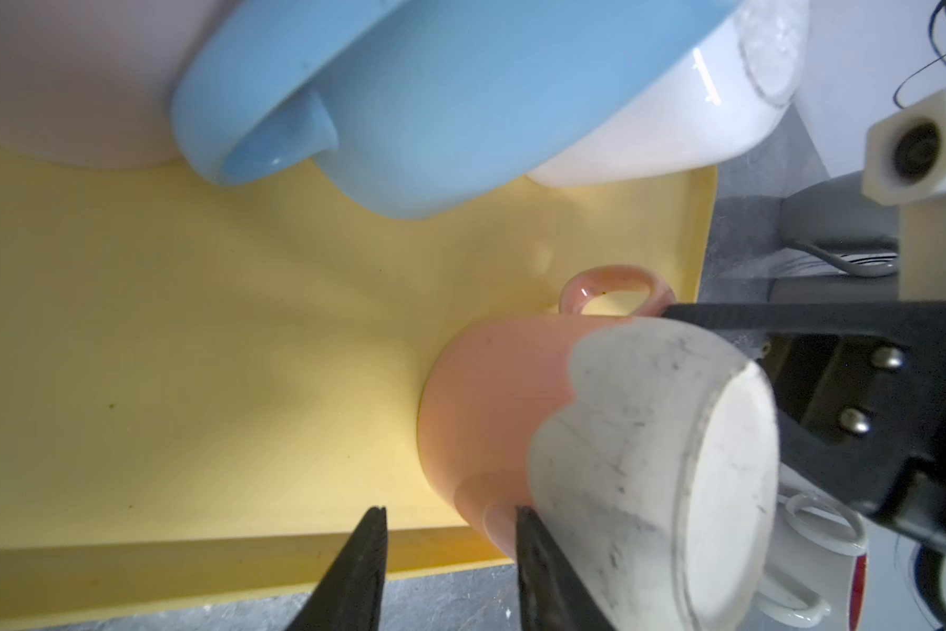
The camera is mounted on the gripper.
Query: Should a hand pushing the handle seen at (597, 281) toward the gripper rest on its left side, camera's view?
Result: no
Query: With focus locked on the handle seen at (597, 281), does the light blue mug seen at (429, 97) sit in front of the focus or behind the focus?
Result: in front of the focus
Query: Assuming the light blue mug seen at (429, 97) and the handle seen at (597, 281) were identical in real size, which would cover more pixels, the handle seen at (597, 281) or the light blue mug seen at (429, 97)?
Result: the light blue mug
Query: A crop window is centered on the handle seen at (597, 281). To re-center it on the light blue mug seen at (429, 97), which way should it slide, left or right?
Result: left
